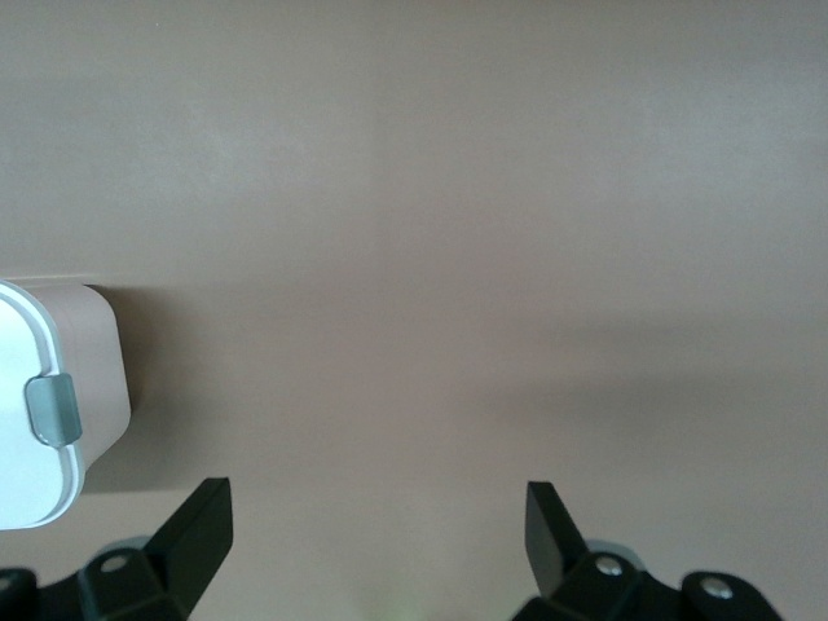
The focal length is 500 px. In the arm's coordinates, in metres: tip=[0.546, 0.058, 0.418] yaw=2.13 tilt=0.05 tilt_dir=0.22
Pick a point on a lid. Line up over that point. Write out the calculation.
Lid: pixel (42, 465)
Where the gripper would land: (410, 305)
Gap right in the picture ≈ -0.336 m
Gap up in the picture ≈ -0.121 m
Picture right, in the arm's axes = (cos(yaw), sin(yaw)) = (cos(2.13), sin(2.13)) = (-0.531, 0.848)
Picture up, in the arm's axes = (-sin(yaw), cos(yaw)) = (-0.848, -0.531)
Move = gap right × picture right + gap up × picture up = -0.336 × (-0.531, 0.848) + (-0.121) × (-0.848, -0.531) = (0.281, -0.221) m
New position = tip + move = (0.546, 0.058) + (0.281, -0.221) = (0.827, -0.163) m
Distance to move = √(0.281² + (-0.221)²) = 0.357 m
Already lined up (within 0.02 m)? 0.357 ≥ 0.02, so no
